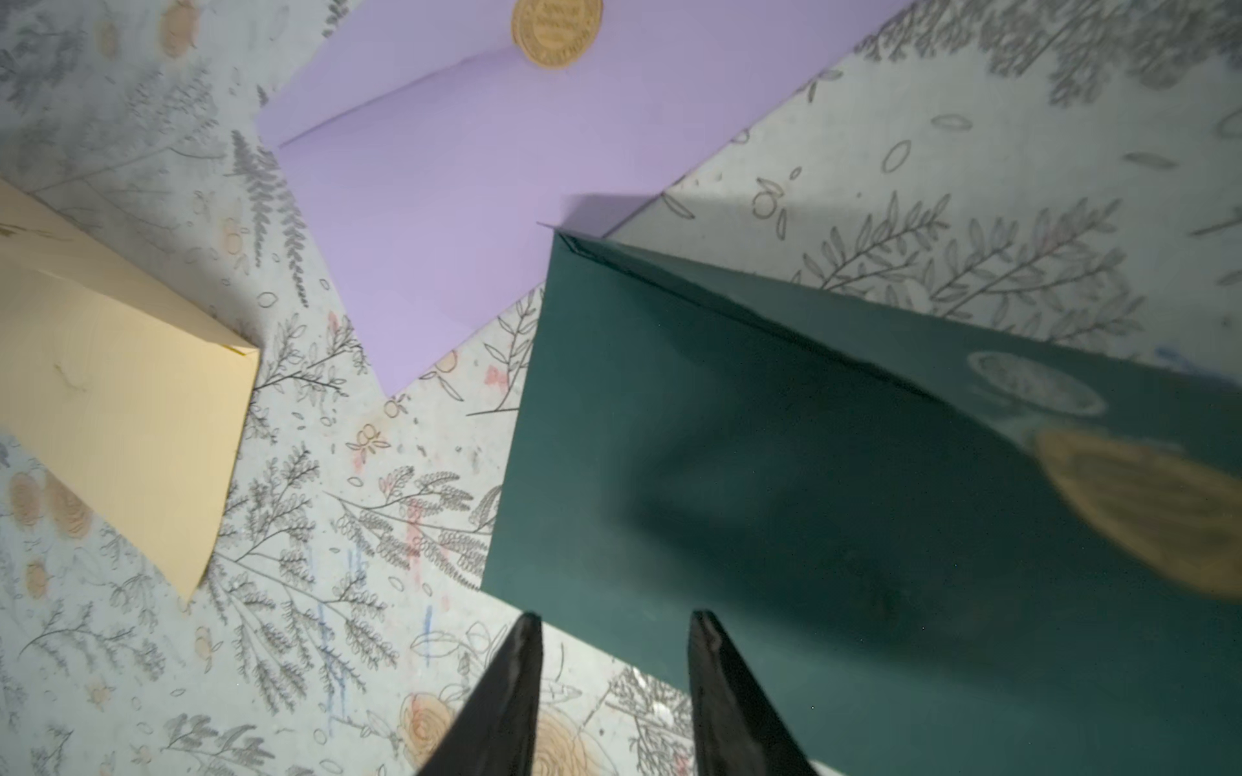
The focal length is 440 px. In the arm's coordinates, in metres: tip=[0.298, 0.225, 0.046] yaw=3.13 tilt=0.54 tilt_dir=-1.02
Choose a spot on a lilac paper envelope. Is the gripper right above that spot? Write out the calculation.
Lilac paper envelope: pixel (442, 147)
Going straight down, the gripper lands at: (650, 577)
Gap right in the image ≈ -0.067 m
Gap up in the image ≈ 0.121 m
Image right, in the arm's axes = (cos(yaw), sin(yaw)) = (cos(3.13), sin(3.13)) = (-1.000, 0.012)
Image up, in the arm's axes = (-sin(yaw), cos(yaw)) = (-0.012, -1.000)
Move = gap right × image right + gap up × image up = -0.067 × (-1.000, 0.012) + 0.121 × (-0.012, -1.000) = (0.066, -0.122) m
Target = tip + move = (0.298, 0.225) + (0.066, -0.122) = (0.364, 0.103) m
Distance to move = √(0.066² + (-0.122)²) = 0.139 m
Lined up (within 0.02 m)? 0.139 ≥ 0.02, so no
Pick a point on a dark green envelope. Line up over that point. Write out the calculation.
Dark green envelope: pixel (770, 459)
Going straight down, the gripper lands at: (650, 577)
Gap right in the image ≈ 0.032 m
Gap up in the image ≈ 0.033 m
Image right, in the arm's axes = (cos(yaw), sin(yaw)) = (cos(3.13), sin(3.13)) = (-1.000, 0.012)
Image up, in the arm's axes = (-sin(yaw), cos(yaw)) = (-0.012, -1.000)
Move = gap right × image right + gap up × image up = 0.032 × (-1.000, 0.012) + 0.033 × (-0.012, -1.000) = (-0.032, -0.033) m
Target = tip + move = (0.298, 0.225) + (-0.032, -0.033) = (0.266, 0.192) m
Distance to move = √((-0.032)² + (-0.033)²) = 0.046 m
Lined up before the move (within 0.02 m)? 0.046 ≥ 0.02, so no
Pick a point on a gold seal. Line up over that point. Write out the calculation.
Gold seal: pixel (554, 25)
Going straight down, the gripper lands at: (650, 577)
Gap right in the image ≈ -0.028 m
Gap up in the image ≈ 0.147 m
Image right, in the arm's axes = (cos(yaw), sin(yaw)) = (cos(3.13), sin(3.13)) = (-1.000, 0.012)
Image up, in the arm's axes = (-sin(yaw), cos(yaw)) = (-0.012, -1.000)
Move = gap right × image right + gap up × image up = -0.028 × (-1.000, 0.012) + 0.147 × (-0.012, -1.000) = (0.026, -0.147) m
Target = tip + move = (0.298, 0.225) + (0.026, -0.147) = (0.324, 0.078) m
Distance to move = √(0.026² + (-0.147)²) = 0.149 m
Lined up before the move (within 0.02 m)? 0.149 ≥ 0.02, so no
